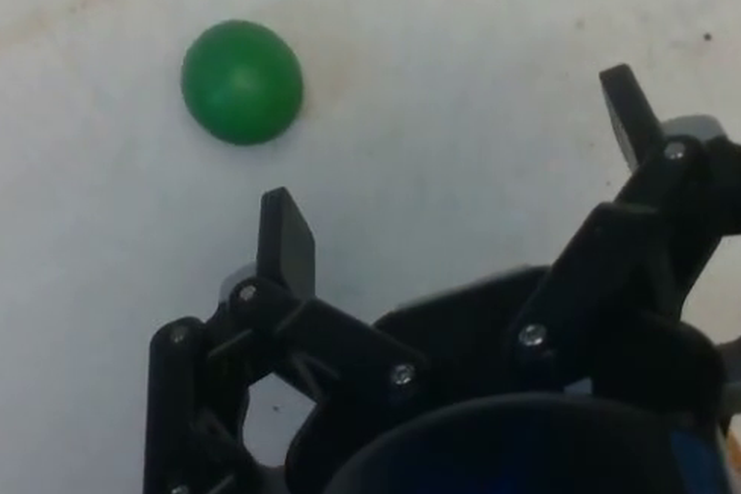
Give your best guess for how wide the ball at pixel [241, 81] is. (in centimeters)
Maybe 4.3 centimeters.
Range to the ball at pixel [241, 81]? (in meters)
About 0.314 meters.
